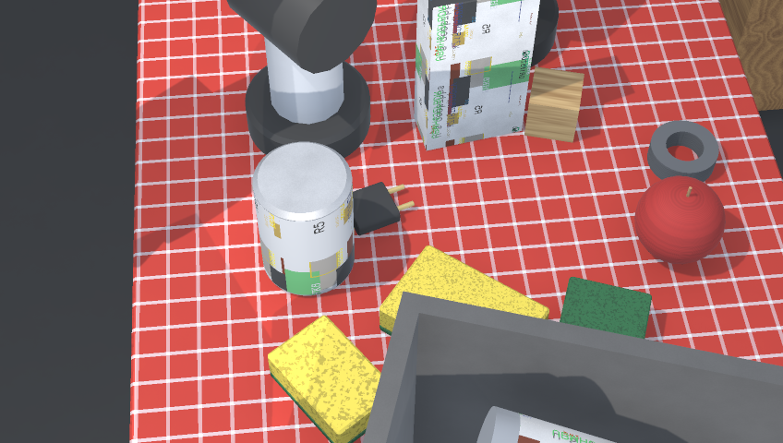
farther object (the surface at column 618, row 424 | the can @ column 305, row 217): The can @ column 305, row 217.
the plug @ column 376, row 208 distance from viewpoint: 103 centimetres.
the sponge @ column 327, row 379 depth from viewpoint: 92 centimetres.
